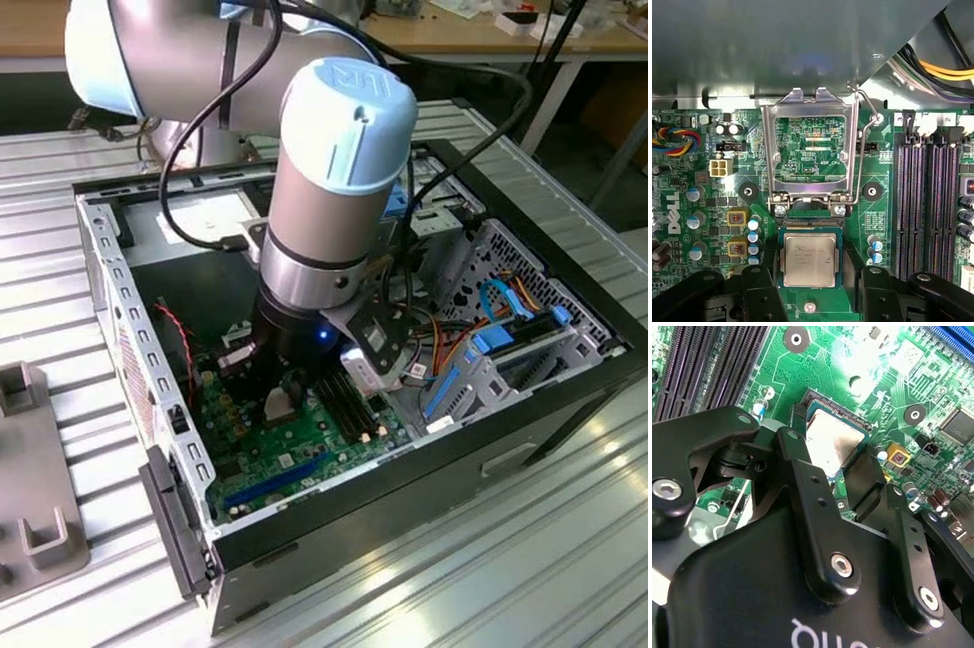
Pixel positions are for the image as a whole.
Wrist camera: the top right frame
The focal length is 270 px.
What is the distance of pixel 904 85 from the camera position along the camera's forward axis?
168 millimetres

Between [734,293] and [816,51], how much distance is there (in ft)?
0.294

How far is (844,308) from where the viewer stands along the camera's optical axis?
0.167 meters

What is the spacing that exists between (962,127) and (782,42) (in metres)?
0.109

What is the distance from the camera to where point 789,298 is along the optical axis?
0.539 ft

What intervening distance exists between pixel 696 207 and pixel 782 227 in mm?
54

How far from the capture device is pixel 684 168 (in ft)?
0.511

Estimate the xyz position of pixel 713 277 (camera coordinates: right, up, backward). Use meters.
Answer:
(-0.039, -0.046, -0.100)

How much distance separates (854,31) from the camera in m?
0.070

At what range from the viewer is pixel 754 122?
0.156 metres

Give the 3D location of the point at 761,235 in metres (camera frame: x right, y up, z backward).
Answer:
(-0.032, -0.045, -0.160)

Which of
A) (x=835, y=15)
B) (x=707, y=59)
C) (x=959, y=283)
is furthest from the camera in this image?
(x=959, y=283)

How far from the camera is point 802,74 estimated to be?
0.370ft

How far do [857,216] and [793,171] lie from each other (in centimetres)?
4.8

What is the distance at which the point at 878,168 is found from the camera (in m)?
0.162

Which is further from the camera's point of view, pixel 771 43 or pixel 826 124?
pixel 826 124

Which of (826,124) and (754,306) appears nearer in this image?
(754,306)

